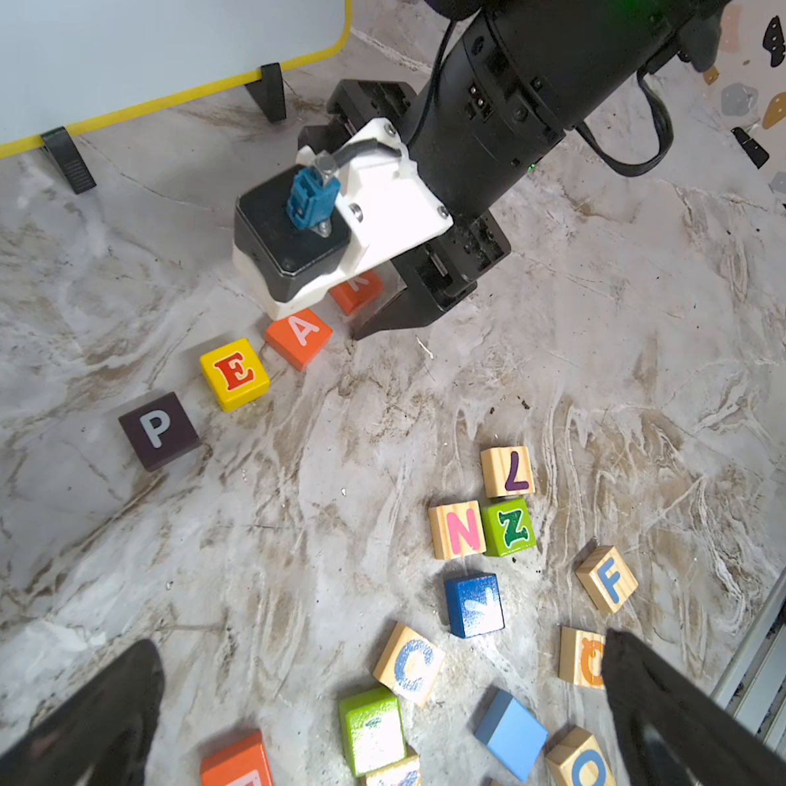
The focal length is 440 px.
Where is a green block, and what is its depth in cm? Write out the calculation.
Location: (370, 711)
Edges: (343, 736), (401, 727)
Apparent size = √((401 − 343)² + (736 − 727)²) = 59 px
Actual size ≈ 3.0 cm
Distance = focal length × actual size / apparent size = 440 × 3.0 / 59 = 22.4 cm
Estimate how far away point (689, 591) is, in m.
0.33
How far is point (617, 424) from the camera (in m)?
0.35
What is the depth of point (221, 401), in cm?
24.7
